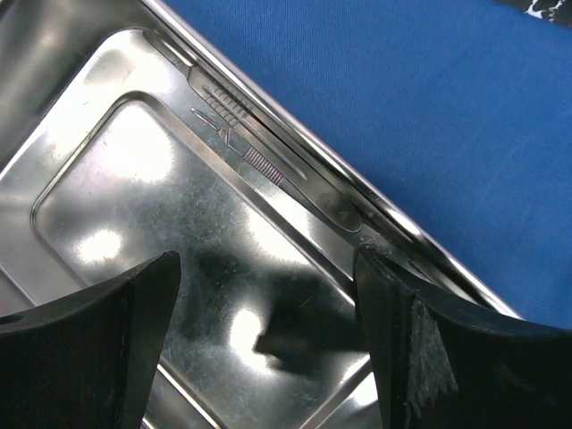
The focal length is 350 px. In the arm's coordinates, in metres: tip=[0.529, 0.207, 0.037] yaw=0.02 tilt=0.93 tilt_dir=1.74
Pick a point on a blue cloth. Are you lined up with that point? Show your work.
Blue cloth: pixel (441, 97)
Where the gripper would land if it went straight down: (273, 255)
Gap right in the image ≈ 0.072 m
Gap up in the image ≈ 0.068 m
Image right, in the arm's axes = (cos(yaw), sin(yaw)) = (cos(0.02), sin(0.02)) = (1.000, 0.020)
Image up, in the arm's axes = (-sin(yaw), cos(yaw)) = (-0.020, 1.000)
Move = gap right × image right + gap up × image up = 0.072 × (1.000, 0.020) + 0.068 × (-0.020, 1.000) = (0.071, 0.069) m
Target = tip + move = (0.529, 0.207) + (0.071, 0.069) = (0.600, 0.276) m
Distance to move = √(0.071² + 0.069²) = 0.099 m
Lined up (within 0.02 m)? 0.099 ≥ 0.02, so no
